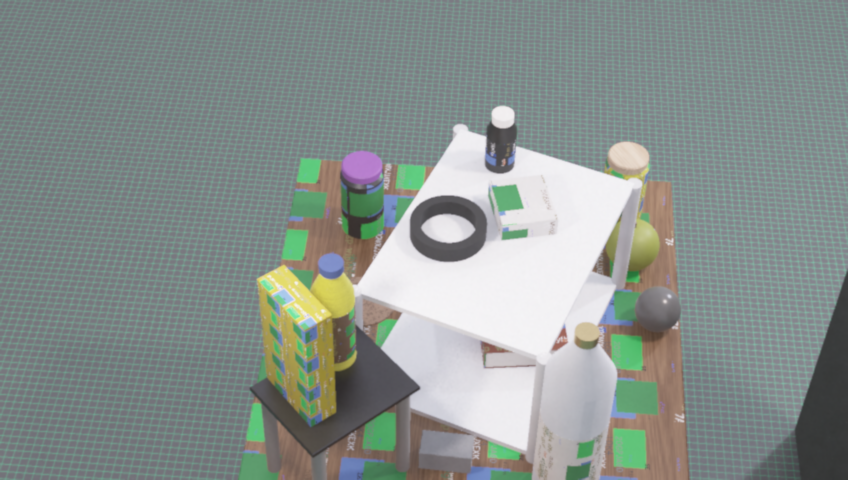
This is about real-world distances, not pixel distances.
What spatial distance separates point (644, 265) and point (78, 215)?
1.47 metres

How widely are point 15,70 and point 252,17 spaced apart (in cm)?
59.3

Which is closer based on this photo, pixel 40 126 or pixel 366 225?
pixel 366 225

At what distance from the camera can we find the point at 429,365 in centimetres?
207.6

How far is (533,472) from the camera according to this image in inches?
75.93

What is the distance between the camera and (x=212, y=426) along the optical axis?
2799mm

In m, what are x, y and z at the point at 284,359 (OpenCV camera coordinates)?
(-0.168, 0.144, 1.763)

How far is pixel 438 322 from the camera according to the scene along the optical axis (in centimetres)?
187.1

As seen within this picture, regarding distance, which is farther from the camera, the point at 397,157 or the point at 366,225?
the point at 397,157

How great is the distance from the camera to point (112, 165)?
3.30m

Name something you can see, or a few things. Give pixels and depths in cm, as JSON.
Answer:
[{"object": "bottle", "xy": [501, 141], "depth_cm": 201.5}]

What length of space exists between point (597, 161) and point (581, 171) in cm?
128.1

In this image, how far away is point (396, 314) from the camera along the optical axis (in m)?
2.15

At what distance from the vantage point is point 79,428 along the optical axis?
2.79 m

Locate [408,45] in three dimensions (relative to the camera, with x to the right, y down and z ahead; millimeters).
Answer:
(-38, -480, 3614)

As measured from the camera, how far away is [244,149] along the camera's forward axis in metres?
3.34

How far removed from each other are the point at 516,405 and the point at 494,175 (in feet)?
1.06

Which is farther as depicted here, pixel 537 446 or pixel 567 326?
pixel 567 326
